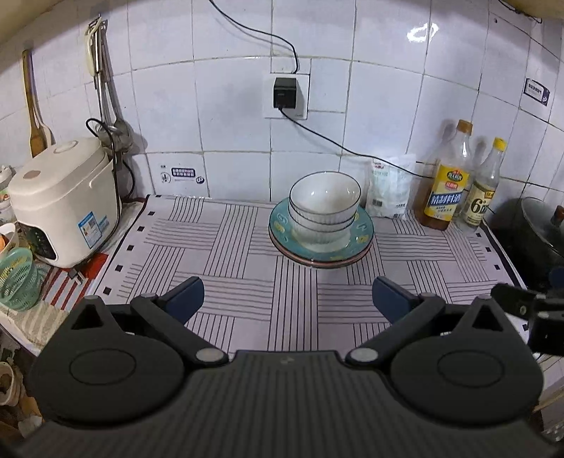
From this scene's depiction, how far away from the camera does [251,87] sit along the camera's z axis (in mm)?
459

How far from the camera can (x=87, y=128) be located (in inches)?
18.45

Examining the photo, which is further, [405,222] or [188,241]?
[405,222]

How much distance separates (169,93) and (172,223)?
0.930ft

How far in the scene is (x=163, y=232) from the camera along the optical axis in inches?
20.50

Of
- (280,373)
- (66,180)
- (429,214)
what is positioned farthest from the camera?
(429,214)

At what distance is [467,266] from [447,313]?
0.51 m

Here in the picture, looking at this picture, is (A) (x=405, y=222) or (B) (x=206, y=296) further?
(A) (x=405, y=222)

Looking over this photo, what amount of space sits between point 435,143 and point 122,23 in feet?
2.40

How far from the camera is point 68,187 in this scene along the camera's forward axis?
350 mm

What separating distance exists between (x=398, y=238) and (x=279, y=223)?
0.26 m

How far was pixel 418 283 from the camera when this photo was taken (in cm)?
42.7

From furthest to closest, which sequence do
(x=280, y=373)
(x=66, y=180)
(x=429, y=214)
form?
(x=429, y=214) > (x=66, y=180) > (x=280, y=373)

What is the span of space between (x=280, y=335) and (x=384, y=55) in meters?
0.52

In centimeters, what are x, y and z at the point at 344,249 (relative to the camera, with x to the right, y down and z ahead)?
(10.7, 5.6, 46.4)

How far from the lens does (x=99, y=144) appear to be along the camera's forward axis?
43.2cm

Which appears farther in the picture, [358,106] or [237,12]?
[358,106]

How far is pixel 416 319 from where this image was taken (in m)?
0.07

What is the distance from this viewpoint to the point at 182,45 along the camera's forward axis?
40.1 centimetres

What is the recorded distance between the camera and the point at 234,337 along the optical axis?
349 mm

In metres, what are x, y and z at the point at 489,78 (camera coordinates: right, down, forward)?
(0.451, -0.309, 0.382)

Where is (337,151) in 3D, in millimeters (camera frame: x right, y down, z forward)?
(112, -141, 537)
